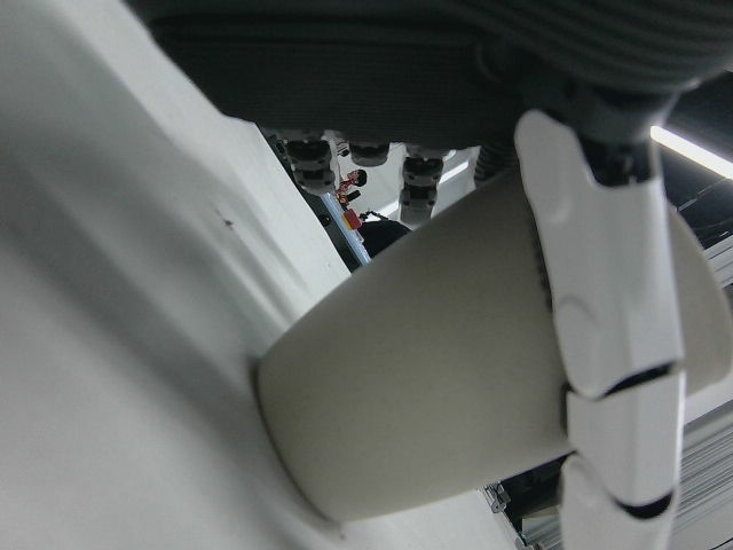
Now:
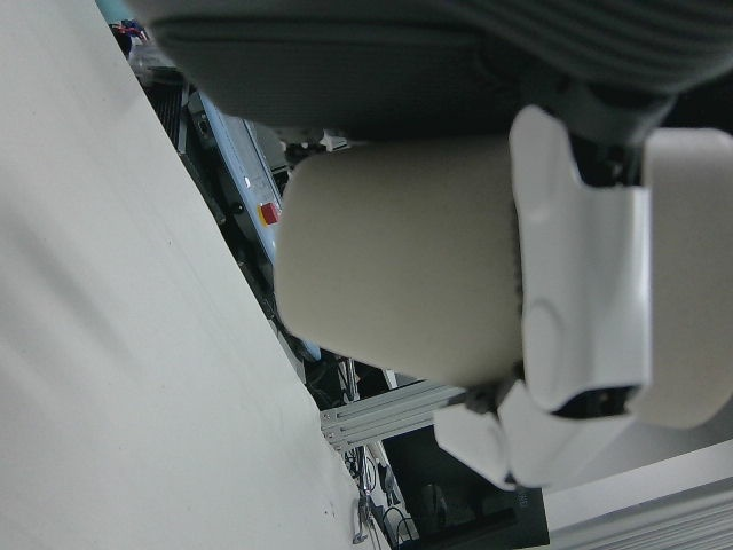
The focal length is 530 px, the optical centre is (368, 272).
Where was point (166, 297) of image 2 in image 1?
hidden
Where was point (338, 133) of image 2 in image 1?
on the gripper
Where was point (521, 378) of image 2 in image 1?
on the gripper
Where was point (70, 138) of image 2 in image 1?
[264, 184]
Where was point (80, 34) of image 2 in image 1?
hidden
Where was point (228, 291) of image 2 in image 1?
hidden
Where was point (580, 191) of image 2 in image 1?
moved
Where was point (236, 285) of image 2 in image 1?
hidden
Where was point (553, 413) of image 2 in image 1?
on the gripper
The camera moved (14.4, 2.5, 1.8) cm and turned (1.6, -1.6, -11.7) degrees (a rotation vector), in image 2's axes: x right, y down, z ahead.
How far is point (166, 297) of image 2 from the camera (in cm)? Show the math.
Match in image 1: hidden, so can't triangulate
Estimated depth: about 40.4 cm
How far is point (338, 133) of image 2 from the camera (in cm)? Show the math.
Match in image 1: it moves with the camera, so can't triangulate
Estimated depth: about 10.3 cm
